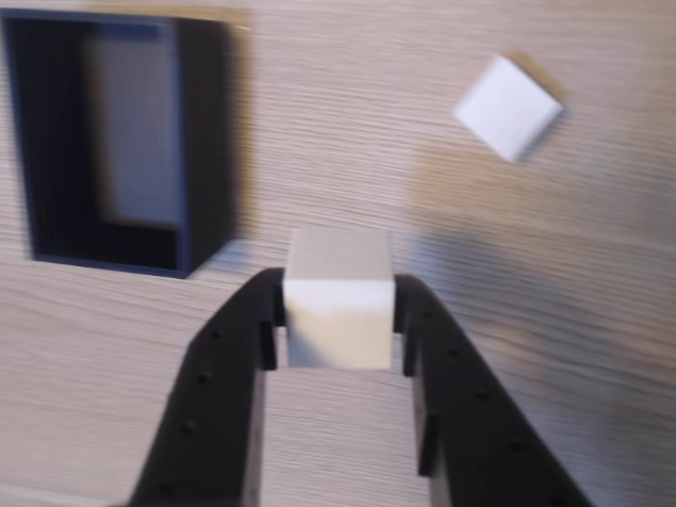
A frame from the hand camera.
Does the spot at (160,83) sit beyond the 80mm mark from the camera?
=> Yes
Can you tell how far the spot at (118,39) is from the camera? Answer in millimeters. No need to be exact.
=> 176mm
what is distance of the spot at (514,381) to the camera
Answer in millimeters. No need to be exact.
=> 199mm
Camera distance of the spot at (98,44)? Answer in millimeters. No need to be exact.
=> 177mm
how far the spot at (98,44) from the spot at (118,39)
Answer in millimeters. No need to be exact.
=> 11mm
